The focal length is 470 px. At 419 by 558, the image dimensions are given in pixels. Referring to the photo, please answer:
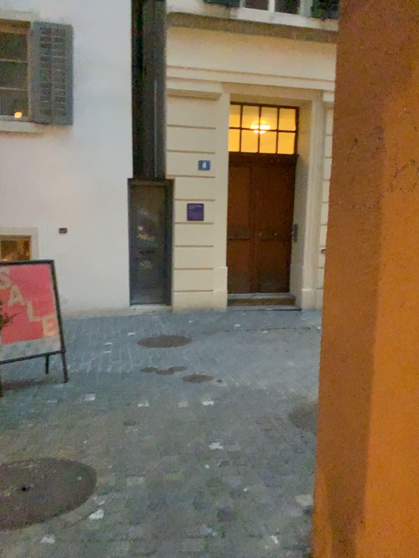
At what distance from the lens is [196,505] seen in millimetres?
2294

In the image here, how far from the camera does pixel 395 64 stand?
1223 mm

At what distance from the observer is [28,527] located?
211 centimetres

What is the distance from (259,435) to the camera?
310 centimetres

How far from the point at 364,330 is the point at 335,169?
572mm

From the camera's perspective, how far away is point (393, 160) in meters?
1.24

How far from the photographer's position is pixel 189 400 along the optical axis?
3.78 m

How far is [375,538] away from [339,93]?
1.37m

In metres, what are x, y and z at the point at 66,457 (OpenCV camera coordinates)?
(-0.84, 1.05, 2.80)

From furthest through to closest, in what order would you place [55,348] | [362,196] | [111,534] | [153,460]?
[55,348] > [153,460] > [111,534] > [362,196]

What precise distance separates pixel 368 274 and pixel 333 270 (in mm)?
281

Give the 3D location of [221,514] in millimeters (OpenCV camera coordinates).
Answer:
(54, 1097, 2222)

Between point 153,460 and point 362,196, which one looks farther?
point 153,460

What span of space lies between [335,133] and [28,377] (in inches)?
147

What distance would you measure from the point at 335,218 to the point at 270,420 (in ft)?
6.90

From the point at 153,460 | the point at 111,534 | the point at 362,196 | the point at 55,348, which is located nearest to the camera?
the point at 362,196

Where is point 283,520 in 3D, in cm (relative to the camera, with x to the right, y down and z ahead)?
(34, 111, 218)

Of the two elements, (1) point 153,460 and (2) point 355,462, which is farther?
(1) point 153,460

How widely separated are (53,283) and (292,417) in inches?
101

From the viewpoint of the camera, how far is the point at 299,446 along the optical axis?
294 cm

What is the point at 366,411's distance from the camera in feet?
4.44

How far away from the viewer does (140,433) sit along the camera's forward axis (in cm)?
314

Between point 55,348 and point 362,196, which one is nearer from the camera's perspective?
point 362,196
